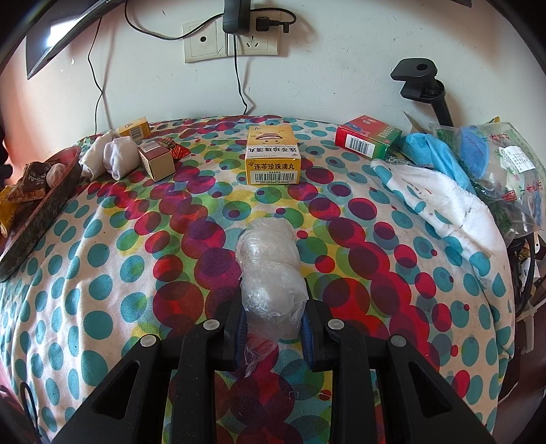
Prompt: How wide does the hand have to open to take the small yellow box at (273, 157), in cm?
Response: 5.0

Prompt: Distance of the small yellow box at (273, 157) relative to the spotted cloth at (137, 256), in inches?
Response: 5.7

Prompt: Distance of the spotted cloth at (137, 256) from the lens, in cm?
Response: 14.3

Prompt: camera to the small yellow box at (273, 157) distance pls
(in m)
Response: 0.179

